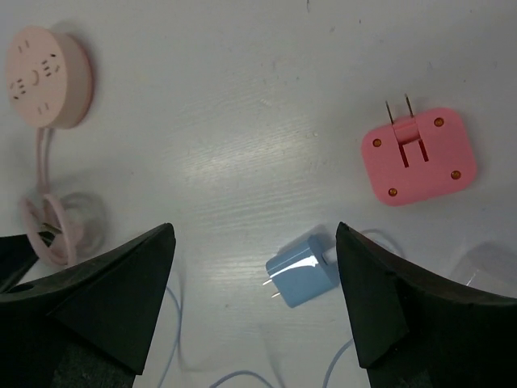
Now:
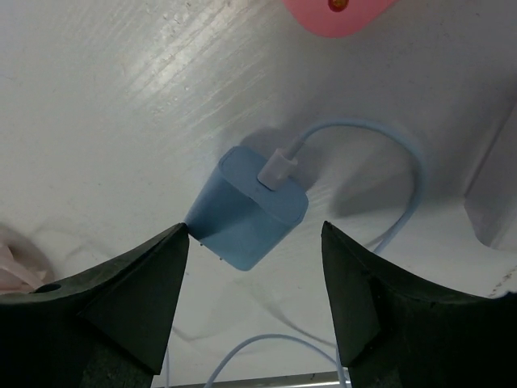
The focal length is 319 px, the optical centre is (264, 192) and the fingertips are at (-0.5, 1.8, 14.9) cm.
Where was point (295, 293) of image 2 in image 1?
[298, 349]
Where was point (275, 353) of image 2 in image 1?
out of view
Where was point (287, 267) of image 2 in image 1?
[303, 326]
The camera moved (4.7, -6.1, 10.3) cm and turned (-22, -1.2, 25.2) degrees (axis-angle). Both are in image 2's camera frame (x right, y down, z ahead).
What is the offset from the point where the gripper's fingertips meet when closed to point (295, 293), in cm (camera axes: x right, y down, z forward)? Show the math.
Match in image 1: (298, 349)
Lens distortion: small
Without the rotation = (298, 349) rotated by (22, 1.2, -25.2) degrees = (334, 192)
Disparity in y = 192 − 293 = -101 px
Pixels from centre = 192 − 192 = 0 px
Depth = (focal length × move down − pixels from centre × move ahead) ÷ disparity = (319 × (-6.1) − 0 × 10.3) ÷ (-101) = (-1945.9 − 0) ÷ (-101) = -1945.9 ÷ (-101) = 19.3 cm
Right of the camera = (x − centre x) × depth ÷ focal length = (295 − 264) × 19.3 ÷ 319 = 1.9 cm
Down from the camera = (y − centre y) × depth ÷ focal length = (293 − 192) × 19.3 ÷ 319 = 6.1 cm
From the fingertips = (right, down, depth) − fingertips = (1.9, 6.1, 19.3) − (-0.5, 1.8, 14.9) = (2.4, 4.3, 4.4) cm
If I closed now, would that point be between the fingertips? no
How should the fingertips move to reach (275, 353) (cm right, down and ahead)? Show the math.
Match in image 1: out of view, so can't triangulate
Estimated depth ≈ 25.0 cm
Right of the camera ≈ 0.9 cm
Down from the camera ≈ 12.8 cm
From the fingertips = (right, down, depth) − fingertips = (0.9, 12.8, 25.0) − (-0.5, 1.8, 14.9) = (1.4, 11.0, 10.1) cm
If I closed now, would that point be between the fingertips? no
